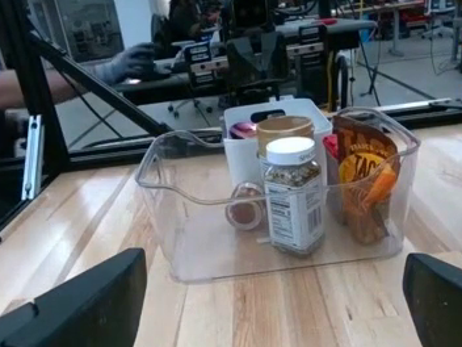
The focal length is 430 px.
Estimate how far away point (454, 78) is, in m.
4.313
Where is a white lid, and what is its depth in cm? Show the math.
Location: (292, 150)
Edge pixels: (267, 151), (314, 151)
Apparent span = 314 - 267 = 47 px
True span ~ 4.2 cm
Depth = focal length * true span / apparent span = 430 * 4.2 / 47 = 38.4 cm
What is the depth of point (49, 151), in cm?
75.3
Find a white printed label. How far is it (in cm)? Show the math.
Location: (294, 209)
Edge pixels: (270, 217), (321, 211)
Apparent span = sqrt((321 - 270)**2 + (217 - 211)**2) = 51 px
True span ~ 4.7 cm
Depth = focal length * true span / apparent span = 430 * 4.7 / 51 = 39.6 cm
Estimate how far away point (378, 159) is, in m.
0.388
